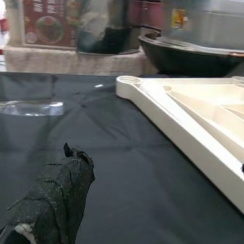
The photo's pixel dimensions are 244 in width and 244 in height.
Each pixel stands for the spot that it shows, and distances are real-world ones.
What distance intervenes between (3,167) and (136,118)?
0.692 feet

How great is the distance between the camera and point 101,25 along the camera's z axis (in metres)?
0.869

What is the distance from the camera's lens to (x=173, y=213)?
23.0cm

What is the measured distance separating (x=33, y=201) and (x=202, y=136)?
27.3 centimetres

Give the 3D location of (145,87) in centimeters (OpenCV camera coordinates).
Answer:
(4.2, -6.2, 45.7)

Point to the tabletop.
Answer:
(226, 126)

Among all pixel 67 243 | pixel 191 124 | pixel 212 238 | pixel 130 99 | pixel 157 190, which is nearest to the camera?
pixel 67 243

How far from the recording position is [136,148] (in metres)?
0.332

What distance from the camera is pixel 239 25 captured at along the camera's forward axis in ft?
2.041

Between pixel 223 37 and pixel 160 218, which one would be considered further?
pixel 223 37

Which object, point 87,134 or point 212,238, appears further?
point 87,134

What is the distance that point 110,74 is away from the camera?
909 millimetres

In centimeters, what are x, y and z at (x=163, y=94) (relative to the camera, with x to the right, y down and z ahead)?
(7.3, -4.9, 43.9)

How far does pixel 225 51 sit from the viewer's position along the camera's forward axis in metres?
0.615

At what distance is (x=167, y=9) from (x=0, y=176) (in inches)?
26.34

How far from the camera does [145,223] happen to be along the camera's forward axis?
21.8cm

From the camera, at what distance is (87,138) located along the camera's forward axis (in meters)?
0.346

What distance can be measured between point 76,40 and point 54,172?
83.6 cm
